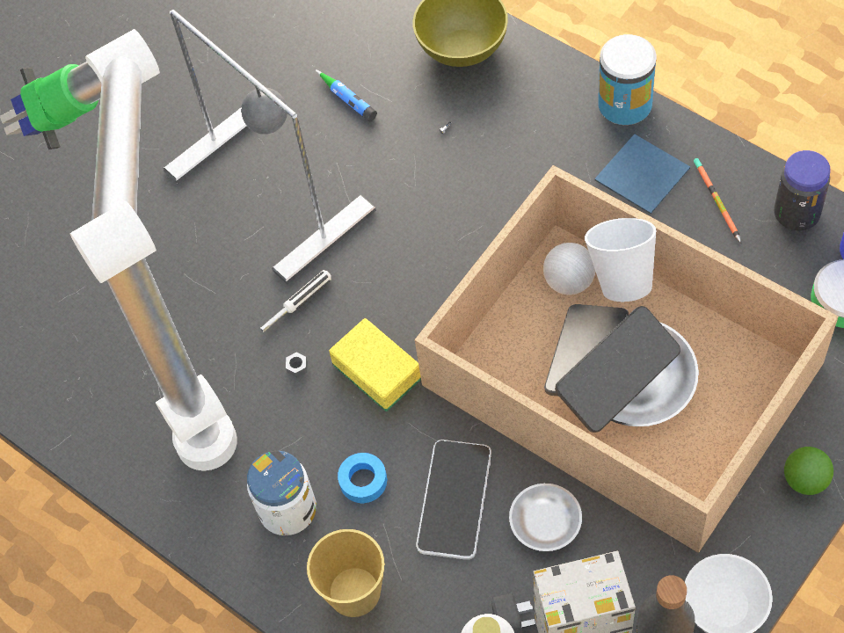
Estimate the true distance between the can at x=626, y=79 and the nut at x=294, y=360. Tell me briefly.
Roughly 0.57 m.
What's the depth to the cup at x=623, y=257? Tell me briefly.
Depth: 1.87 m.
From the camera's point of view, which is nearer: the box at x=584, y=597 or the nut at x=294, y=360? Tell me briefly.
The box sits closer.
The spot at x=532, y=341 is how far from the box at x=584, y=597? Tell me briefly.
It comes to 0.43 m.
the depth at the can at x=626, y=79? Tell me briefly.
Depth: 2.05 m.
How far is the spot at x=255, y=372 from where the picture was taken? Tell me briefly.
Close to 2.00 m.
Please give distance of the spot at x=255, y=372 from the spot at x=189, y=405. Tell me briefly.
Straight line: 0.20 m.
